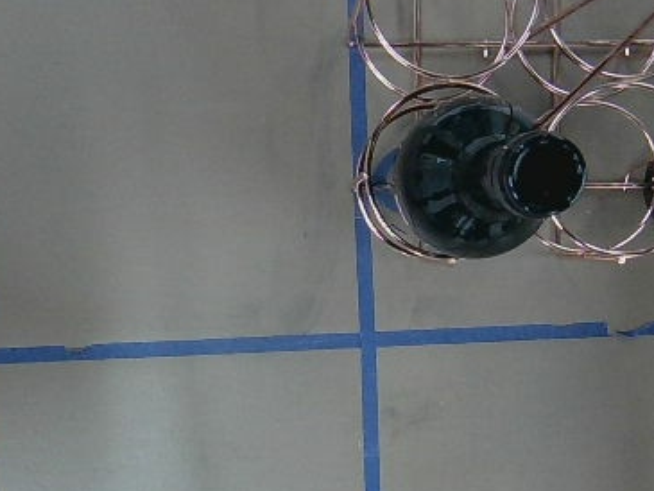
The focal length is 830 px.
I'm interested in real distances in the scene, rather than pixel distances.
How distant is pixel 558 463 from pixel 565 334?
0.084 meters

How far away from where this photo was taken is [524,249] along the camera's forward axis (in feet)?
1.725

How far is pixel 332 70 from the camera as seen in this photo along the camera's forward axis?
52.3 cm

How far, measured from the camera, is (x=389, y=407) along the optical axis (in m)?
0.522

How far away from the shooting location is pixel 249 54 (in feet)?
1.711

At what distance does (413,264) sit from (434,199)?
0.173 m

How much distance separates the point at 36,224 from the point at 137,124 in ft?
0.289

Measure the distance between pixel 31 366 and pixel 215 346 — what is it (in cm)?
11.6

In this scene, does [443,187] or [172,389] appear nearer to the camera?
[443,187]

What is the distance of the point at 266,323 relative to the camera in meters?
0.521

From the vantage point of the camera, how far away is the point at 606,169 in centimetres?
52.5

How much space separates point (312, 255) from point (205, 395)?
4.39 inches

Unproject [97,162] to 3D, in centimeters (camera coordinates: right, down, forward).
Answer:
(-14.2, -5.1, 51.8)

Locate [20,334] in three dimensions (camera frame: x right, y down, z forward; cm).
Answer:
(-19.1, 5.6, 51.6)

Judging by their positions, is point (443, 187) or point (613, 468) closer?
point (443, 187)

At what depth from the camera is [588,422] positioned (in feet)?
1.725

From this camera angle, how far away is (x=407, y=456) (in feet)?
1.714

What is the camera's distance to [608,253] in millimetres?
434

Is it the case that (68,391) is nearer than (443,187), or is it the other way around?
(443,187)

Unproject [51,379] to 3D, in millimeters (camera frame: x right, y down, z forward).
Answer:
(-173, 84, 516)

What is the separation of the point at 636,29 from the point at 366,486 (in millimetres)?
322
